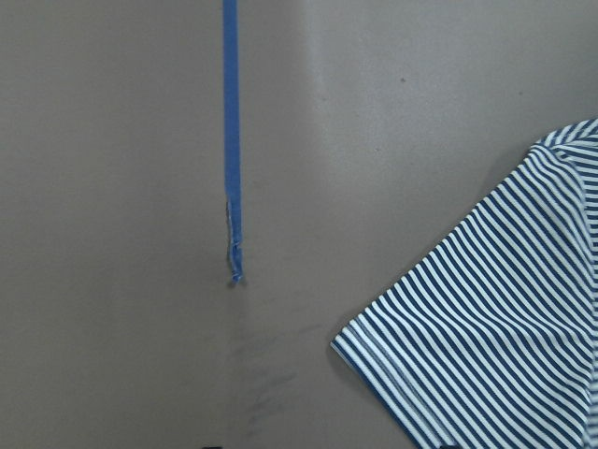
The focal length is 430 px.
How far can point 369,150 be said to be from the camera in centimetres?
29.3

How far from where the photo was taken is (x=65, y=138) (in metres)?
0.269

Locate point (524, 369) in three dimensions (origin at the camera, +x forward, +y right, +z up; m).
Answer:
(0.266, 0.138, -0.088)

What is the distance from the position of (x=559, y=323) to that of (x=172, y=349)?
239 millimetres

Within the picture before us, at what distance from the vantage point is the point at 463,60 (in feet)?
1.047

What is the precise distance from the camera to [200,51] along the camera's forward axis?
0.294 meters

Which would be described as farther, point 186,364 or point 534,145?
point 534,145

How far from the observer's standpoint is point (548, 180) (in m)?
0.292

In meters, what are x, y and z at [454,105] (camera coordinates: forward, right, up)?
(0.309, 0.110, 0.087)

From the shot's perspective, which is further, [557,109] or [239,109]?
[557,109]

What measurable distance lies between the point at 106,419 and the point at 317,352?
4.78 inches

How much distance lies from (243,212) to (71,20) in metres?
0.175

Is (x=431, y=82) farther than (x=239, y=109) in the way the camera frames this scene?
Yes

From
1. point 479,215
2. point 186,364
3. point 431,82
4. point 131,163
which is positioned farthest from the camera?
point 431,82

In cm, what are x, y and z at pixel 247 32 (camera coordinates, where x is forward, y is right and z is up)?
(30.2, -3.6, 13.5)

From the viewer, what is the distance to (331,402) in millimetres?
252

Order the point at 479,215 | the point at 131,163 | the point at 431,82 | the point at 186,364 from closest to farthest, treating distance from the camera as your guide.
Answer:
the point at 186,364, the point at 131,163, the point at 479,215, the point at 431,82

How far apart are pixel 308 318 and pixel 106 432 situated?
12.6cm

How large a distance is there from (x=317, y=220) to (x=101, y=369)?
0.151 meters

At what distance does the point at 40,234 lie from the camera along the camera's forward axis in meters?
0.254

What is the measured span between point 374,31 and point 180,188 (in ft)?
0.589

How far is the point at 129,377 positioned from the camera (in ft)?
0.792

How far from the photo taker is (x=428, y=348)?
263mm
